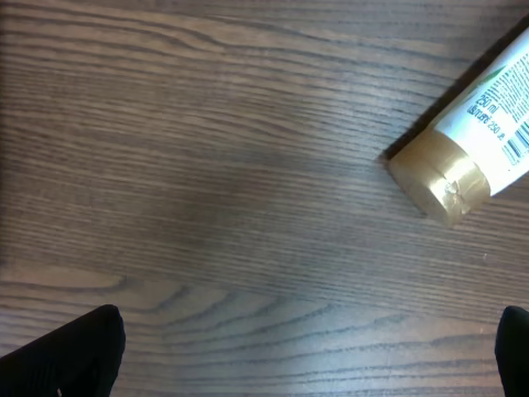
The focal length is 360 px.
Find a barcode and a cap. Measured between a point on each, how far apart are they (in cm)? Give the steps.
Barcode: pixel (525, 141), depth ≈ 17.0 cm
Cap: pixel (433, 170), depth ≈ 17.3 cm
Difference across the image ≈ 4.5 cm
Depth difference = 17.3 − 17.0 = 0.3 cm
Straight-line distance = √(difference across the image² + depth difference²) = √(4.5² + 0.3²) = 4.5 cm
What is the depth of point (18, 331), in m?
0.24
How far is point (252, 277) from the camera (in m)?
0.23
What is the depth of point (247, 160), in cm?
21.8
